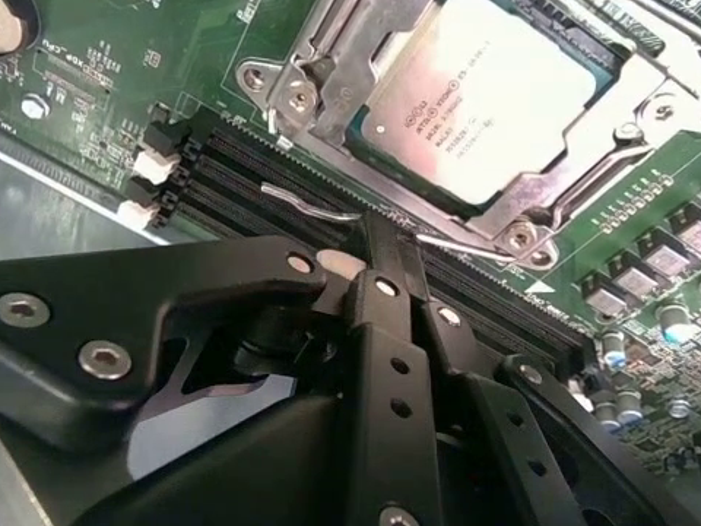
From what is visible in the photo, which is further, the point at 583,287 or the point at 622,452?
the point at 583,287

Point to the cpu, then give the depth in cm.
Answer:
(489, 92), 13.2 cm

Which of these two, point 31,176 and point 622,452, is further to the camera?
point 31,176

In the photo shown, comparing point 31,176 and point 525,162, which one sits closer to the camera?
point 525,162

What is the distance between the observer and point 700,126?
135mm

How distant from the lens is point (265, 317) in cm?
10.5

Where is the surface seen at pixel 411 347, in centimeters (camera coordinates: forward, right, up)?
(9.9, 1.0, -1.4)

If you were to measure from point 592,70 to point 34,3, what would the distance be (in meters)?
0.138

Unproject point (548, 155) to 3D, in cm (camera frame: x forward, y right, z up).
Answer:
(14.1, 4.8, 2.6)

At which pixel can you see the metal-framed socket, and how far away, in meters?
(316, 40), 0.134 meters

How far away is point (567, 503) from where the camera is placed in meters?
0.079

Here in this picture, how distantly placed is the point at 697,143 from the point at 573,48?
0.138 ft

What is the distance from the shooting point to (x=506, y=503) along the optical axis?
7.8 cm

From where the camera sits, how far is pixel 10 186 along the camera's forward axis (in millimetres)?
170

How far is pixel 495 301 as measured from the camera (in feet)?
0.593

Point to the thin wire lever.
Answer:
[281, 192]

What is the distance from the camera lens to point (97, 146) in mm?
175

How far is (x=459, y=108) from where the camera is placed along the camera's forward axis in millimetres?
136

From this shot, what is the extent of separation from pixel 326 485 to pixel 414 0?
3.92 inches

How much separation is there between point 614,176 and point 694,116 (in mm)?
21
